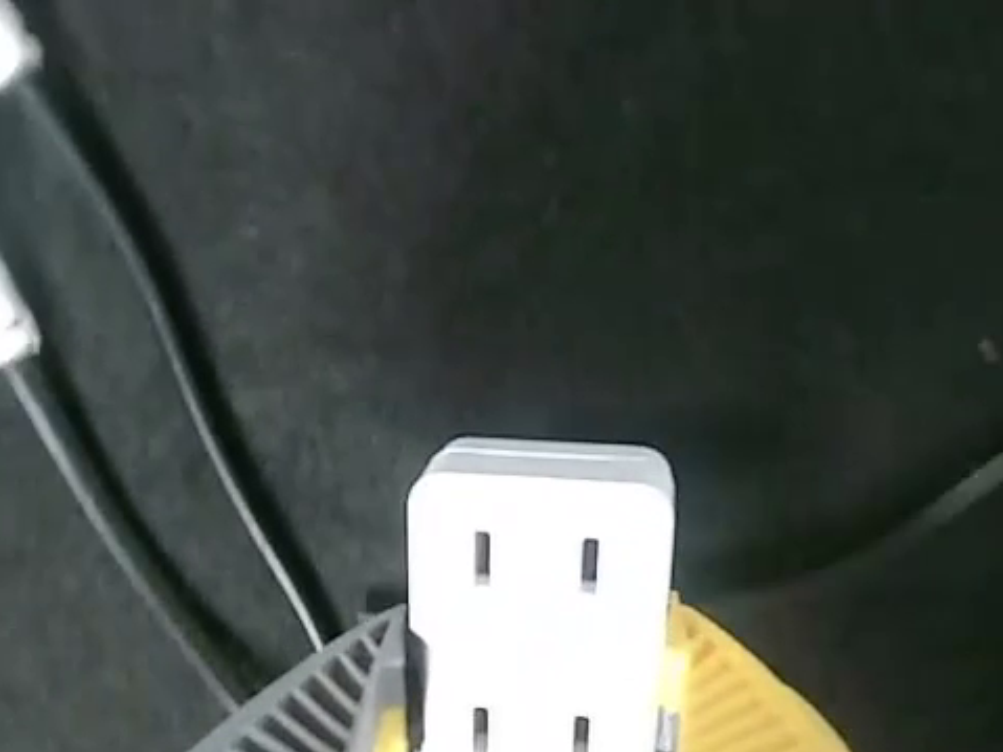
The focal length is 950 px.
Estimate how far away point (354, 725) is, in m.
0.10
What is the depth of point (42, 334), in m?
0.13
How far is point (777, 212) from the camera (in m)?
0.12
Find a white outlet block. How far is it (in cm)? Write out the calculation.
Position in the image: (543, 543)
Edge pixels: (426, 656), (662, 656)
Span in the image = 662 - 426 = 236 px
Real span ≈ 2.8 cm
Distance from the camera = focal length * real span / span in the image = 950 * 2.8 / 236 = 11.3 cm
